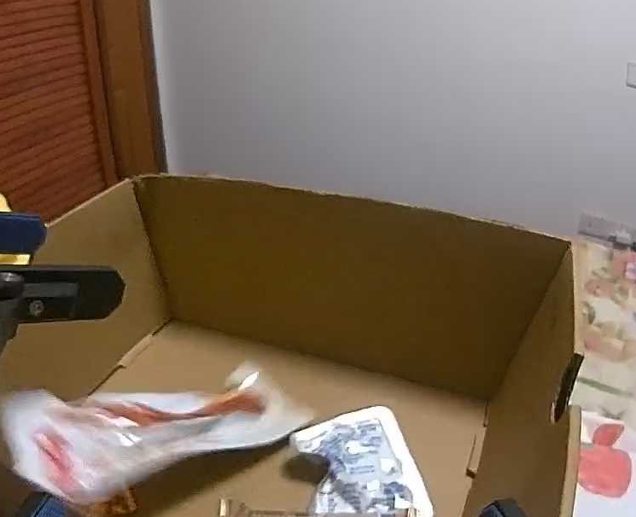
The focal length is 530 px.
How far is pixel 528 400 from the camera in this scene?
0.752 ft

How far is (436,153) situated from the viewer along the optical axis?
1.945 m

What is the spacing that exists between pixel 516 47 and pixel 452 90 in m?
0.295

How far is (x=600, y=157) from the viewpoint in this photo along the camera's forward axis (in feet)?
5.629

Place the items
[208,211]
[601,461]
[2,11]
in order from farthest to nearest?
[2,11], [208,211], [601,461]

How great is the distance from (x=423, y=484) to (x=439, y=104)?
177.4 centimetres

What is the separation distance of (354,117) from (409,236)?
1766 mm

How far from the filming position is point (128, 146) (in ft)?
6.570

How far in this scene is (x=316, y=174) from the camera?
215.5 cm

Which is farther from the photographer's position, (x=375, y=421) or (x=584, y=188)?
(x=584, y=188)

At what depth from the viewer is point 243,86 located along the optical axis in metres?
2.079

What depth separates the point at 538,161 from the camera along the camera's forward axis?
1.815 meters

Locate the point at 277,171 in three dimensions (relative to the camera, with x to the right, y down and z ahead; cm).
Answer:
(-16.5, -37.0, 220.9)

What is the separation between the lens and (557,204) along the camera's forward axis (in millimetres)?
1858

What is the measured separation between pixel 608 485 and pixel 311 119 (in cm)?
192.9

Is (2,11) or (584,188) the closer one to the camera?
(2,11)

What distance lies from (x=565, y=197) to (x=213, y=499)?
1.899 m

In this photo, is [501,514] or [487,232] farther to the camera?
[487,232]

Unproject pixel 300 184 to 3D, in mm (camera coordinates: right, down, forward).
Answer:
(-68, -311, 2193)

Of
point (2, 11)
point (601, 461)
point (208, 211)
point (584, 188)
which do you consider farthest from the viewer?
point (584, 188)

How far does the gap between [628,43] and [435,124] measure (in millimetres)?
806

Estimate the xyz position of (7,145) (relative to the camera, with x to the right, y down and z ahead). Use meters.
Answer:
(-0.615, -0.254, 0.916)

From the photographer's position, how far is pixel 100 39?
1.096 meters
